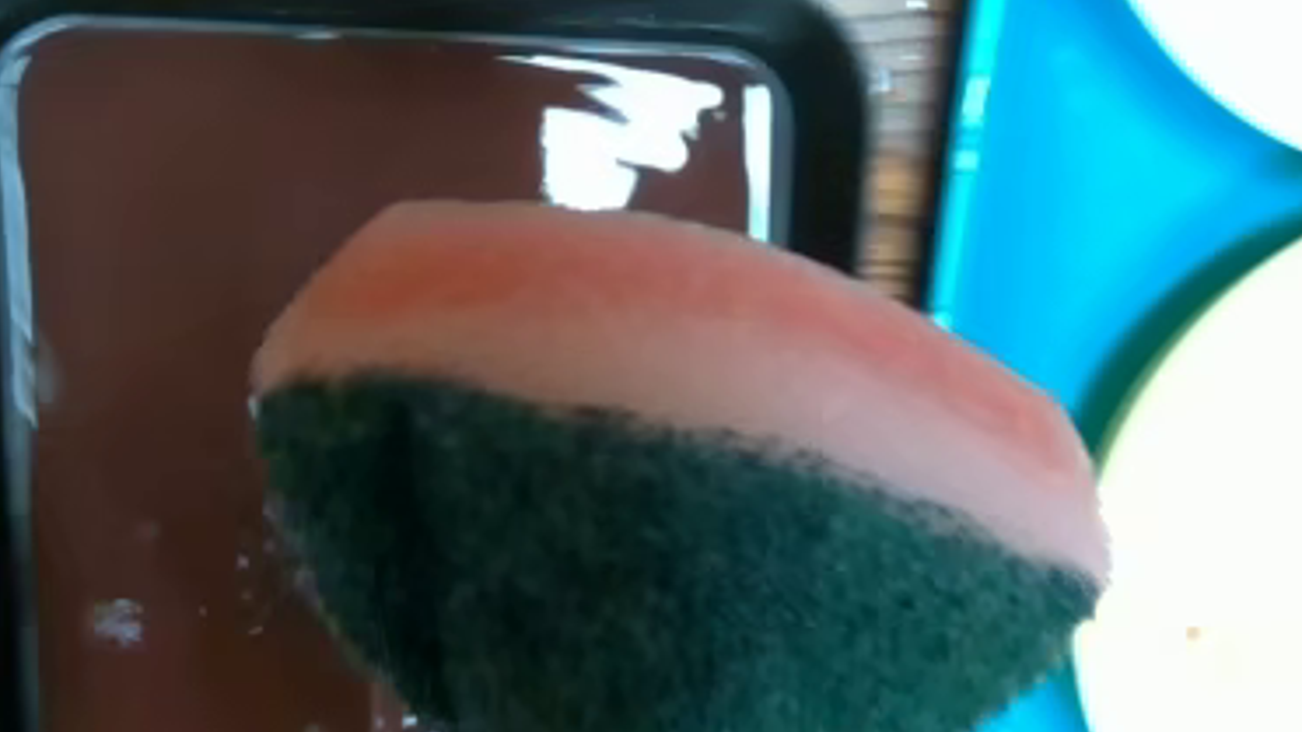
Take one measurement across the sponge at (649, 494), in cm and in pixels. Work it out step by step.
Actual size ~ 3.9 cm
Endpoints: (399, 692), (891, 304)
Size in pixels = sqrt((891 - 399)**2 + (692 - 304)**2) = 627 px
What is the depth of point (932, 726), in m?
0.07
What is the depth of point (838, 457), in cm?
6.0
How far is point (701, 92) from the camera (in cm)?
25.5
